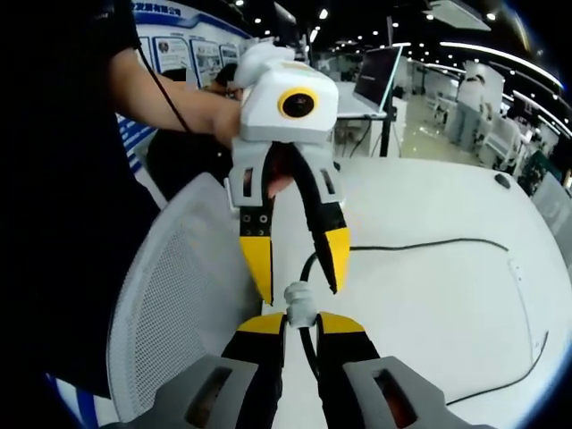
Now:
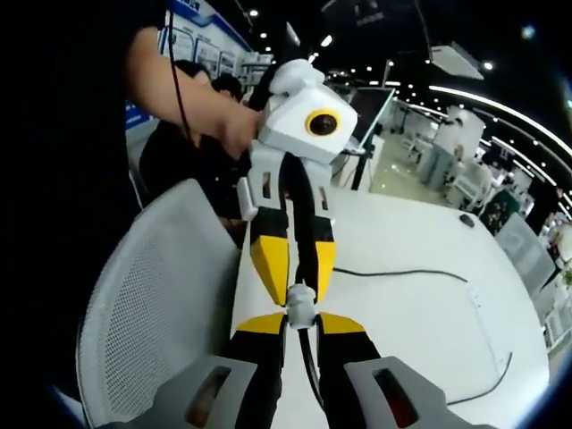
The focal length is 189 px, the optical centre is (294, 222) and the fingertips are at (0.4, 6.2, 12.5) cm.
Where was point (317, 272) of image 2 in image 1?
[332, 261]
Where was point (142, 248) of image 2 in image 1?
[163, 250]
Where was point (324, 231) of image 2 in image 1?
[334, 218]
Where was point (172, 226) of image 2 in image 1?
[191, 223]
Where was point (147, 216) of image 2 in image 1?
[162, 220]
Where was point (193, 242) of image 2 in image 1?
[215, 235]
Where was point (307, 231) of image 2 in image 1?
[316, 219]
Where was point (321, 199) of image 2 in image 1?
[325, 183]
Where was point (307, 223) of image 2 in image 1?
[315, 212]
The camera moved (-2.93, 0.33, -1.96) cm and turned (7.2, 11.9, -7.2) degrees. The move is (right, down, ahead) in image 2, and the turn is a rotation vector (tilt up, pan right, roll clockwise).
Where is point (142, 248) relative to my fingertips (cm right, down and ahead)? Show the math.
Match in image 1: (163, 250)
Lens distortion: too large to triangulate
Depth ≈ 18.6 cm
Right of the camera ≈ -19.7 cm
Down from the camera ≈ 3.5 cm
From the fingertips = (right, down, depth) - fingertips = (-19.7, 3.5, 18.6) - (0.4, 6.2, 12.5) = (-20.1, -2.7, 6.1) cm
Would closing now pinch that exact spot? no
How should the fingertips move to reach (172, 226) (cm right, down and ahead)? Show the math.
Match in image 1: (191, 223)
Lens distortion: too large to triangulate
Depth ≈ 24.3 cm
Right of the camera ≈ -18.3 cm
Down from the camera ≈ 0.7 cm
From the fingertips = (right, down, depth) - fingertips = (-18.3, 0.7, 24.3) - (0.4, 6.2, 12.5) = (-18.7, -5.5, 11.8) cm
Would closing now pinch that exact spot? no
